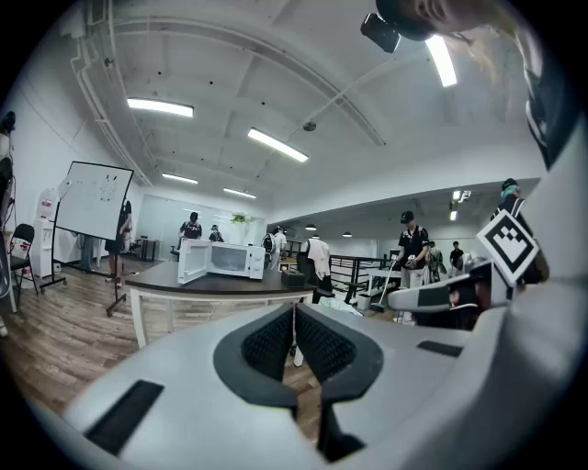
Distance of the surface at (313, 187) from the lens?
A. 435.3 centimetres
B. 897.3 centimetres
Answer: A
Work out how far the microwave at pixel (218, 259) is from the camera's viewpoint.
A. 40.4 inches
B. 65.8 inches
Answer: A
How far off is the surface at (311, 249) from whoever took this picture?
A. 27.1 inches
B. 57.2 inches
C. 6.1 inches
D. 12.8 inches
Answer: B
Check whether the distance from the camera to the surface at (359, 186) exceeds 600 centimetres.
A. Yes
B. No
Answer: B
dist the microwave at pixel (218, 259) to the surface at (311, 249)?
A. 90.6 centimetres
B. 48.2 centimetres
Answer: A
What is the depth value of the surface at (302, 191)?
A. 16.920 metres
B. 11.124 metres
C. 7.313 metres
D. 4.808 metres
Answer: D
